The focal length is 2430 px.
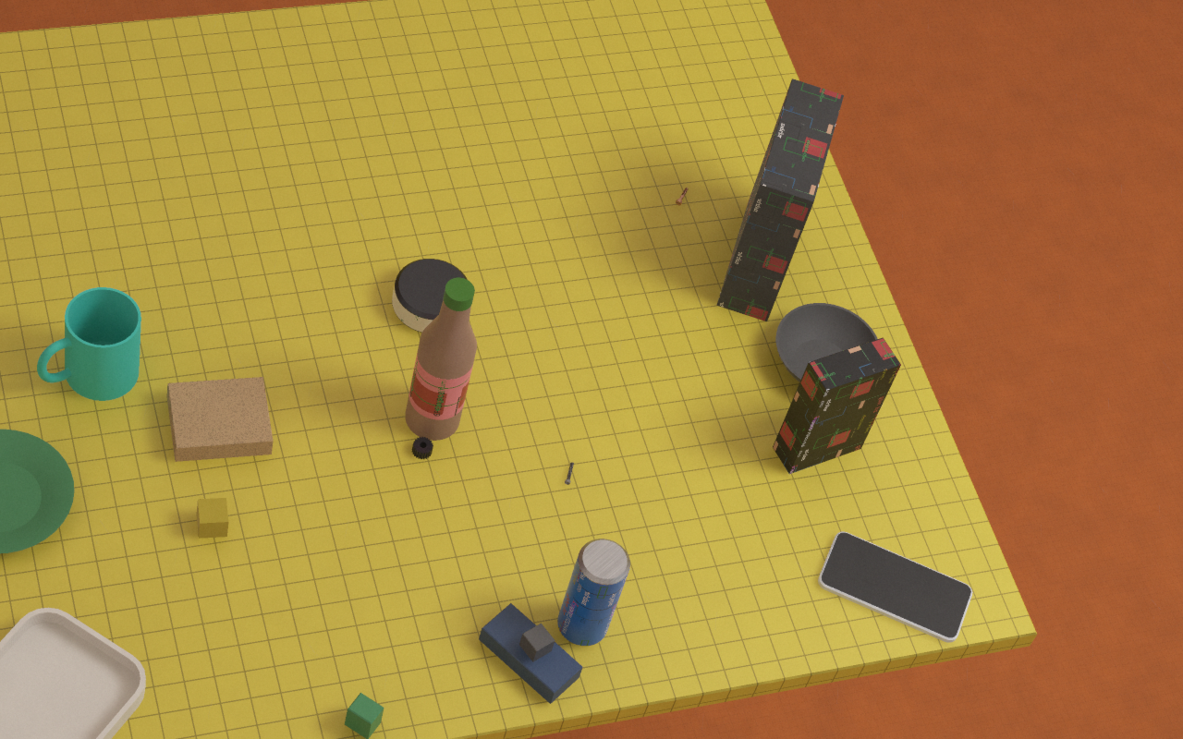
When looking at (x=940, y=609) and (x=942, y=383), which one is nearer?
(x=940, y=609)

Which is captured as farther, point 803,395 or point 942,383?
point 942,383

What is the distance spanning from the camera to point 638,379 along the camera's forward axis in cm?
271.5

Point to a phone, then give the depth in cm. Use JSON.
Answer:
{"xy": [896, 587], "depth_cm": 260.4}

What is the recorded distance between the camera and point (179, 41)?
113.63 inches

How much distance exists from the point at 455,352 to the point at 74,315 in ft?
1.33

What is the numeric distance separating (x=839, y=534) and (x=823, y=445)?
100 millimetres

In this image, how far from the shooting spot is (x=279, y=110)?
2.85 meters

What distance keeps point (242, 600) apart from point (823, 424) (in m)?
0.64

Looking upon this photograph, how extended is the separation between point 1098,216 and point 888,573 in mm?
1681

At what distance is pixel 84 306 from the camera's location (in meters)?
2.55

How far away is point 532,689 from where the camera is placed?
97.05 inches

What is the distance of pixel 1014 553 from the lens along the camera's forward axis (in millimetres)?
3695

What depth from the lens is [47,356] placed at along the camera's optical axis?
250.6cm

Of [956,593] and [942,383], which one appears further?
[942,383]

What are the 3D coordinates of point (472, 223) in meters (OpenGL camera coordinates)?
(-0.137, 0.169, -2.803)

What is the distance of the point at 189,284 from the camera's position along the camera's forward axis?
268.3 cm

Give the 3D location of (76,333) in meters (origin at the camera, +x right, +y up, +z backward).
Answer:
(-0.546, 0.039, -2.576)
